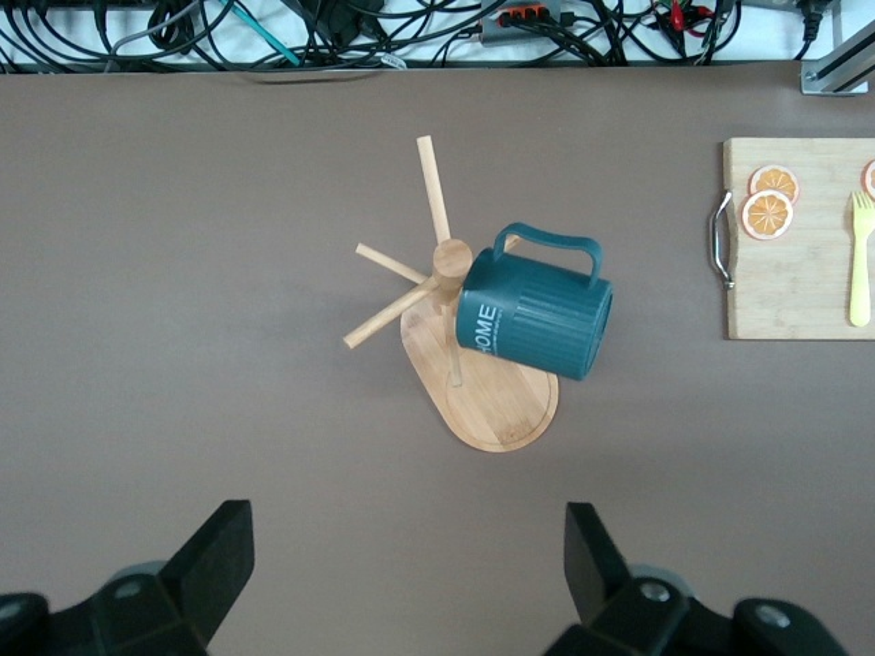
Question: What distance along the pointing axis separates the jaws from the light wooden mug tree?
Answer: 43.5 centimeters

Question: Approach-axis distance from fingertips to the dark teal cup, please.
Answer: 20.4 centimeters

Question: Test item: indicate whether the dark teal cup is located left or right of the gripper.
Answer: right

Question: What left-right shift would put the TCP in line with the light wooden mug tree?
Answer: right 6.9 centimeters

